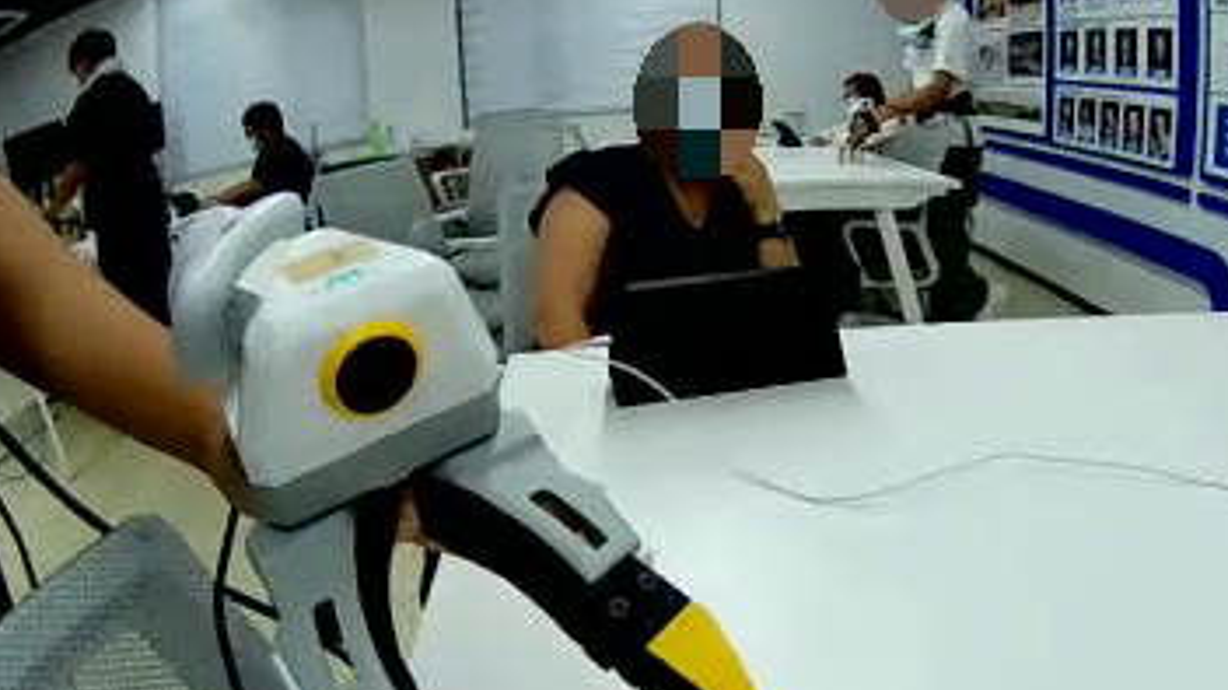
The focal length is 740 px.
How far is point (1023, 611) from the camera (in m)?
0.392
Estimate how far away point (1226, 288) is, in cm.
230.1
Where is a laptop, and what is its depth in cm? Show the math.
Pixel: (729, 337)
Edge pixels: (610, 348), (842, 317)
Size in pixels = √((842 - 610)² + (348 - 317)²) = 234 px
True size ≈ 21.9 cm
Depth = focal length × true size / size in pixels = 740 × 21.9 / 234 = 69.3 cm
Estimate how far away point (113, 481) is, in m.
2.108
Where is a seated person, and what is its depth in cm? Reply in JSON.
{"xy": [648, 229], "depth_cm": 109.7}
